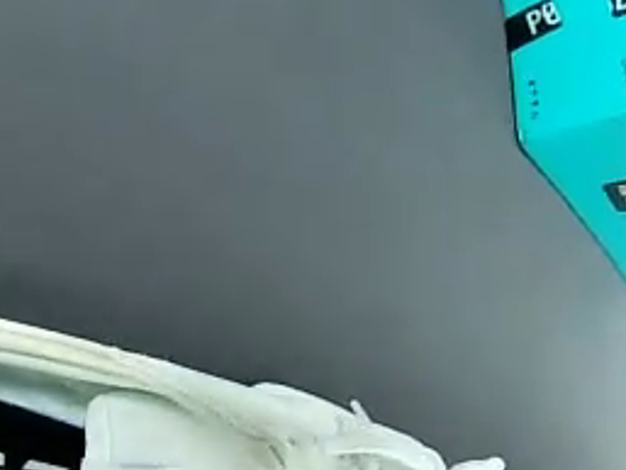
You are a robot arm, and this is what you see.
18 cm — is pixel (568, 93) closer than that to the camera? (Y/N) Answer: N
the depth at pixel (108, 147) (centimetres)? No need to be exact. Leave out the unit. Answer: 21
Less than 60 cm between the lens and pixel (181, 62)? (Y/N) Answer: Y
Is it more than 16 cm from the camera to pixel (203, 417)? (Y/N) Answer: N
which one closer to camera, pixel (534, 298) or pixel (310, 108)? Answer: pixel (310, 108)
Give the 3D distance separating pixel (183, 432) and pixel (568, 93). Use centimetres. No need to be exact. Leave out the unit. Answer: 45
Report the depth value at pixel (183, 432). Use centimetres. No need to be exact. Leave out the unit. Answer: 12
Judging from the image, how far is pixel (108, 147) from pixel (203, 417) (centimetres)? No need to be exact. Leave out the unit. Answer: 13
